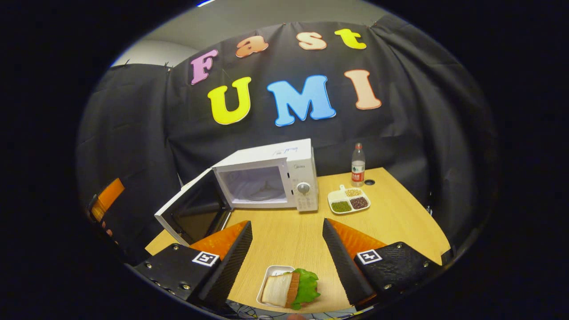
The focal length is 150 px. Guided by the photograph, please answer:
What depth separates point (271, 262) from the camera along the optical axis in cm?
30.0

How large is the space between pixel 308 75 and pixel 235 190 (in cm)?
79.3

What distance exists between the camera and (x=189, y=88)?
0.762 m

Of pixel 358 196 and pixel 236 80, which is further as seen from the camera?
pixel 236 80

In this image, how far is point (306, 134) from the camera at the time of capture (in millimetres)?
772

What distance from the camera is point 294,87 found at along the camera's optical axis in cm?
70.4

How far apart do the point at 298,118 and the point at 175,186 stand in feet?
3.700

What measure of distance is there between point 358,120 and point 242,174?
0.693 meters

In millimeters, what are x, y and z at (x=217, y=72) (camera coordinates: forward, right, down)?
(712, -478, -708)

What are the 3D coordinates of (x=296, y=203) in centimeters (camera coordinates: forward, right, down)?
(49.3, 3.5, 16.4)

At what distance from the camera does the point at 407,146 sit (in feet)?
2.147

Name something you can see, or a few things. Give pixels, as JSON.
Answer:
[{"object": "microwave", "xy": [266, 180]}, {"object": "sandwich", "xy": [289, 291]}]

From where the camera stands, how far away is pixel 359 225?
374 mm

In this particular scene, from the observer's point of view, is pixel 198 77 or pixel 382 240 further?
pixel 198 77

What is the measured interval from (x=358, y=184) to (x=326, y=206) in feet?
0.671

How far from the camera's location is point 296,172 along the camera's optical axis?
45.0cm

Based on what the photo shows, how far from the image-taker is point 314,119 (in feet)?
2.435

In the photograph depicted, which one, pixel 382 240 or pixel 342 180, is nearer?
pixel 382 240
